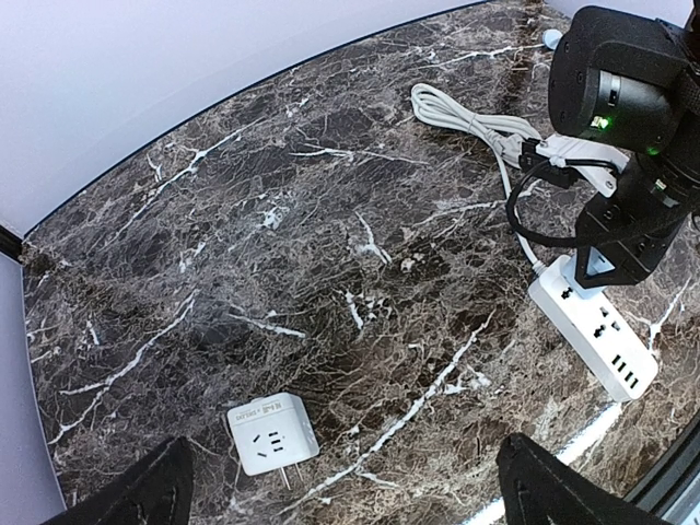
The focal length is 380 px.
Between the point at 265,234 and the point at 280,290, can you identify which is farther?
the point at 265,234

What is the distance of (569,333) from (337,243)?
252 millimetres

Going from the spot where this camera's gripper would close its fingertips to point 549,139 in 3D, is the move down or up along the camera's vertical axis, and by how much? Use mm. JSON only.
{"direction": "up", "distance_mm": 153}

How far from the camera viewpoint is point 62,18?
309 mm

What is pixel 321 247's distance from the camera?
1.292ft

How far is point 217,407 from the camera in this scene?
1.101 feet

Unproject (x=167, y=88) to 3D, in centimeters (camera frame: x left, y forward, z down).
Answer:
(25.8, 47.6, -26.1)

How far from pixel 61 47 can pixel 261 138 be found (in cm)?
31.5

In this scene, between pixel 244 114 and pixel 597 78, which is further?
pixel 244 114

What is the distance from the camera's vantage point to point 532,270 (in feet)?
1.157

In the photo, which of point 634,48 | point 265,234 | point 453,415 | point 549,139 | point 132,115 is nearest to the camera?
point 634,48

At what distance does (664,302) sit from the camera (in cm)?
31.3

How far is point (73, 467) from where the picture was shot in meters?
0.318

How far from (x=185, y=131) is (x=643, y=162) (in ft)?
1.802

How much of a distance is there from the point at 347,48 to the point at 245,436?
22.07 inches

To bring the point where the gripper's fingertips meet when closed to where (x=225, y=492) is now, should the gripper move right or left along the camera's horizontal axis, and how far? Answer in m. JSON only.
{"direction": "left", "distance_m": 0.112}

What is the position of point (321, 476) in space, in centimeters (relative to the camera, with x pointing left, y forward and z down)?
(1.8, 29.9, 19.0)

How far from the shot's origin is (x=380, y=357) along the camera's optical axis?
0.339 m

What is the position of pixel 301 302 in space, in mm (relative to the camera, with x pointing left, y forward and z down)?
(40, 371, 38)

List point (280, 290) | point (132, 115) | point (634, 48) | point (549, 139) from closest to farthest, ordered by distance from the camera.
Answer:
point (634, 48), point (549, 139), point (280, 290), point (132, 115)

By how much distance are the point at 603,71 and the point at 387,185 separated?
300mm

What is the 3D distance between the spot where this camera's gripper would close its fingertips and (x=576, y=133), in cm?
17.3

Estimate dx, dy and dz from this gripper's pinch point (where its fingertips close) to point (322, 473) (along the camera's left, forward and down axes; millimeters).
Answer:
(19, 208, 133)

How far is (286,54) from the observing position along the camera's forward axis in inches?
20.89

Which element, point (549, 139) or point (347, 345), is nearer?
point (549, 139)

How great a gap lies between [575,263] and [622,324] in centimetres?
8.1

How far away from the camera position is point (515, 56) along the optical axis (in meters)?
0.497
